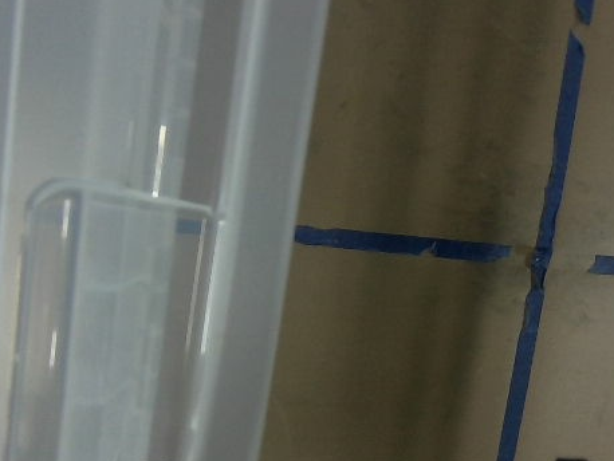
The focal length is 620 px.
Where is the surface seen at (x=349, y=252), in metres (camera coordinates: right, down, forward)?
(0.022, 0.011, 0.321)

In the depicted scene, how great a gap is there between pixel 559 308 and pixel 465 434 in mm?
86

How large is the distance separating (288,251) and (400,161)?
7.3cm

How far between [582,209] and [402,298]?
0.105m

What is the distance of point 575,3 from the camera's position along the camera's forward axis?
30.8 centimetres

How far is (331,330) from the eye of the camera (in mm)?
326

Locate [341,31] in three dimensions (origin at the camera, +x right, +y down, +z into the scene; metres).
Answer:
(0.017, -0.097, 0.305)

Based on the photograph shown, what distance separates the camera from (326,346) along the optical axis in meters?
0.327

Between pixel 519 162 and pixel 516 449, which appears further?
pixel 516 449

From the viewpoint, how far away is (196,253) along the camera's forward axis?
0.315 m

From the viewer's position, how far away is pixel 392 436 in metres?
0.336

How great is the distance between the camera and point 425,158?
316mm

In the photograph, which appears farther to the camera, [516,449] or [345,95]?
[516,449]

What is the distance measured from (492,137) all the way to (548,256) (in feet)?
0.232

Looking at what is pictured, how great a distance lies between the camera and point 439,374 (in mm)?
332

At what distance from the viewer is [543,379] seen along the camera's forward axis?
0.336 meters

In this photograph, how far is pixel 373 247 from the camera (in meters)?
0.321

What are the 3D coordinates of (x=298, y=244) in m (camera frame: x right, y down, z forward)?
(-0.004, 0.007, 0.319)

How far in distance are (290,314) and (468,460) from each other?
0.131m

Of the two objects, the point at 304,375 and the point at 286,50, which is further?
the point at 304,375

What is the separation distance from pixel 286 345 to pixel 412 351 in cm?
6.8
